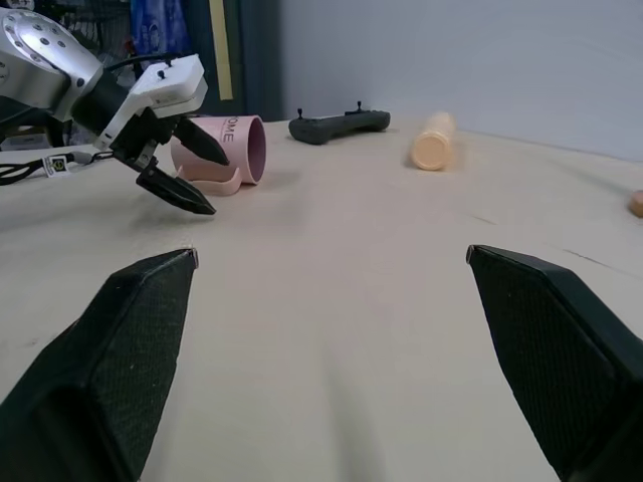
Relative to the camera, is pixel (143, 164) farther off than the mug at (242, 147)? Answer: no
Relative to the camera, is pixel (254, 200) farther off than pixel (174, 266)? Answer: yes
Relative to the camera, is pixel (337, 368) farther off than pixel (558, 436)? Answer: yes
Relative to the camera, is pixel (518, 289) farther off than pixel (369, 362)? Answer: no
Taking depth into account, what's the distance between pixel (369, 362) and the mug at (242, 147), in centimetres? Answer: Roughly 29.3 cm.
